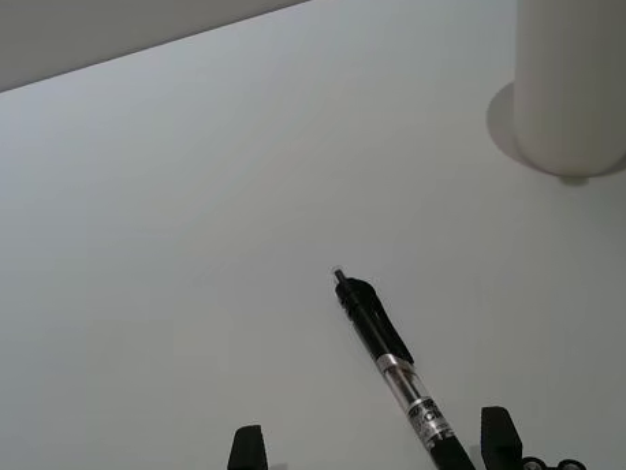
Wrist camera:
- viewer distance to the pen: 21.0 cm
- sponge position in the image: sponge not visible
